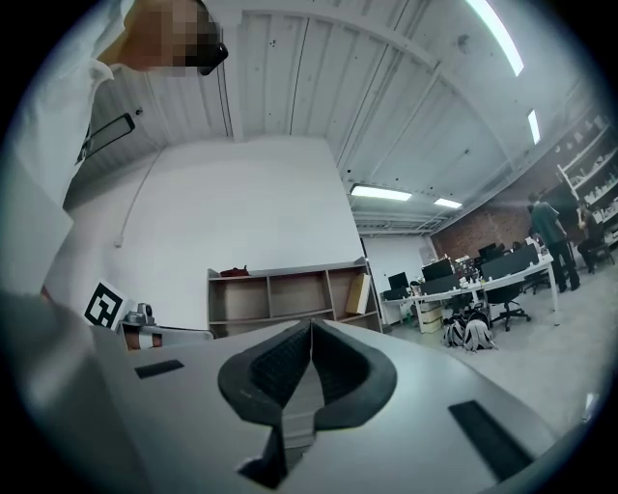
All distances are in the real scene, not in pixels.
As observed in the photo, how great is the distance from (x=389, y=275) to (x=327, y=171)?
3.75 meters

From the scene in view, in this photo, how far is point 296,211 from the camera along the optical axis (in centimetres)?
104.7

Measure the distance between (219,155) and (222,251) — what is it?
3.350 ft

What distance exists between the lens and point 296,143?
140.6cm

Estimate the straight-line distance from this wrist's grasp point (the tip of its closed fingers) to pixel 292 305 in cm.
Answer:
75.2

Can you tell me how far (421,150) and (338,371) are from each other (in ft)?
9.56

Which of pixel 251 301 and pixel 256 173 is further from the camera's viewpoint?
pixel 256 173

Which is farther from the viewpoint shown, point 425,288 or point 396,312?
point 396,312

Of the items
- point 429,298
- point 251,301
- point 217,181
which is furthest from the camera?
point 429,298

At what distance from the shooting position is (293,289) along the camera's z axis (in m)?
0.83

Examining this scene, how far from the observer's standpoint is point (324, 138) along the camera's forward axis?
5.171ft

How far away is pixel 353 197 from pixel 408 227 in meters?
2.98

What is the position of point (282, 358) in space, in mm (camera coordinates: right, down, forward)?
(-17, 63, 71)

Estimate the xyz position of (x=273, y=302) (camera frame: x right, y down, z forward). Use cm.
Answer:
(-21.3, 31.2, 78.3)

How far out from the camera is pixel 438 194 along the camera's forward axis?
9.319 feet

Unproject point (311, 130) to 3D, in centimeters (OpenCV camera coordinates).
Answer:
(0.0, -138.5, 146.1)

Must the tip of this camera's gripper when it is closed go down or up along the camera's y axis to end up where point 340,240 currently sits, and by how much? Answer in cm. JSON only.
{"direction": "up", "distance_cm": 10.0}

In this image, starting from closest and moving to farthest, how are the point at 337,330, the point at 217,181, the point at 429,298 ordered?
1. the point at 337,330
2. the point at 217,181
3. the point at 429,298

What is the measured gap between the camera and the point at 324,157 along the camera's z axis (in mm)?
1383

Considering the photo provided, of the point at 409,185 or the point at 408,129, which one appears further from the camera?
the point at 409,185

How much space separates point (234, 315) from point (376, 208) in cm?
337.2

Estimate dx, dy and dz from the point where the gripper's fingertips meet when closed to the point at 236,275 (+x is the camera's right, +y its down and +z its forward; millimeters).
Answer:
(-371, 89, 572)

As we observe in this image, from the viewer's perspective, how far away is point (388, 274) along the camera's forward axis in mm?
3965

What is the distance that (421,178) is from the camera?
2.34 m

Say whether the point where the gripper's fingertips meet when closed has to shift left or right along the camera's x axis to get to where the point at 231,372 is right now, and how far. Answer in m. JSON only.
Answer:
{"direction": "left", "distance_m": 0.026}

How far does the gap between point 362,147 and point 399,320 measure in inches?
166.89

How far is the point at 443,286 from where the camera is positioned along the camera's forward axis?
75.45 inches
